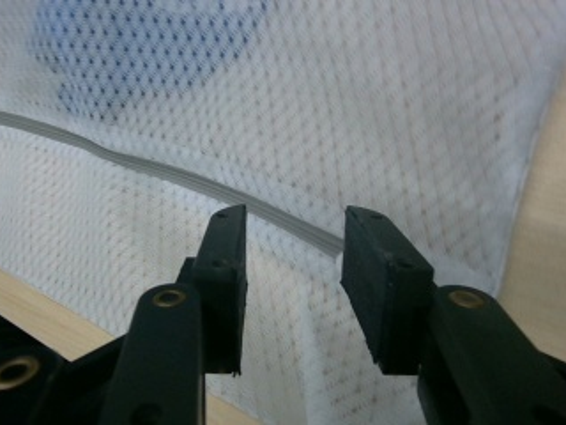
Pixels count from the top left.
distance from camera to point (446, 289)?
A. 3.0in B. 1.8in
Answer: A
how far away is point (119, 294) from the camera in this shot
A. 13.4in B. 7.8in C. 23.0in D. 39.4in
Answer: B
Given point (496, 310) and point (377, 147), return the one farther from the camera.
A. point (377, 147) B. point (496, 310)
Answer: A
